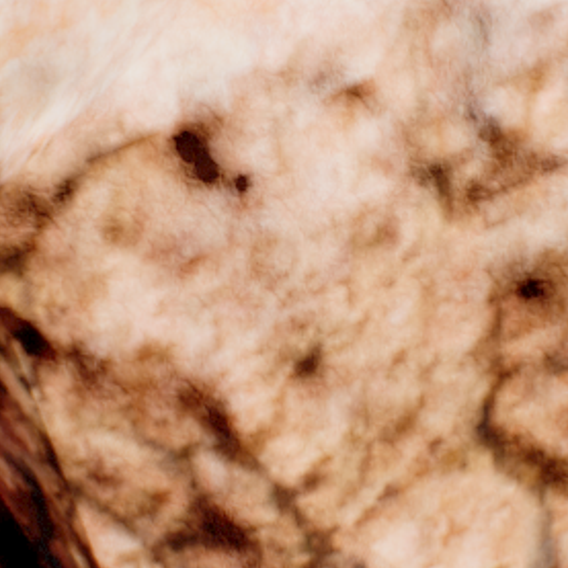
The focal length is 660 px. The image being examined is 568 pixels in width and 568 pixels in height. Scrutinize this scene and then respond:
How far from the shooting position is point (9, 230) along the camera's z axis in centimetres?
323

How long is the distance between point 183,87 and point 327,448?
6.62 feet

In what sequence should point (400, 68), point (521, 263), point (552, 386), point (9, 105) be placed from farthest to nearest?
point (9, 105)
point (552, 386)
point (521, 263)
point (400, 68)

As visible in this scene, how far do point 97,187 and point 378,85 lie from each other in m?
1.45

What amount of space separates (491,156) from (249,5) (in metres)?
1.42

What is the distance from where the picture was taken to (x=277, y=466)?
3.66 m

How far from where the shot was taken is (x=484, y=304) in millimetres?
3410

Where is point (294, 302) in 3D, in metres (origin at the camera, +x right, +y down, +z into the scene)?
(0.06, 0.07, 3.38)

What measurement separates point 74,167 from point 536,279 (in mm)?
2390

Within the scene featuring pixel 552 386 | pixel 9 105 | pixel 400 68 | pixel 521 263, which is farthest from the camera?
pixel 9 105

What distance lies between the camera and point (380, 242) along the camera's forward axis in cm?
329

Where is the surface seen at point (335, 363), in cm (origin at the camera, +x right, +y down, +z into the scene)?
(28, 39, 349)

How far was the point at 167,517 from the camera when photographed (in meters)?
3.93

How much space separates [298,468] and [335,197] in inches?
58.2

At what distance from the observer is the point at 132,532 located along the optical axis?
402cm

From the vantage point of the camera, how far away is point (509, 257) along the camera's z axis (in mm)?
3331

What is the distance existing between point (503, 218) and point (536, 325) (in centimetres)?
61

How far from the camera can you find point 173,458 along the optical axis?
12.2 ft

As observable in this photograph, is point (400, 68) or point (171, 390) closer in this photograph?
point (400, 68)

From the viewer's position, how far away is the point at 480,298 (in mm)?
3397

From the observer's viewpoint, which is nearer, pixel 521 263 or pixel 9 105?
pixel 521 263

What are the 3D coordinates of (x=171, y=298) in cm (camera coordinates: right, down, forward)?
(-55, 5, 335)

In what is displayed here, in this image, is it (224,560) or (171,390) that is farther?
(224,560)
